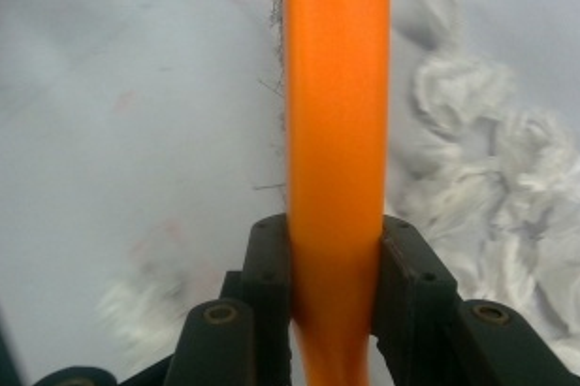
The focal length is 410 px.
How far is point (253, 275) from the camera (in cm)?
7.9
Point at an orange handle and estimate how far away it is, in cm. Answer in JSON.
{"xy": [336, 29], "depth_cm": 8.2}
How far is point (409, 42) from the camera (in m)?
0.18
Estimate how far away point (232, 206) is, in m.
0.19
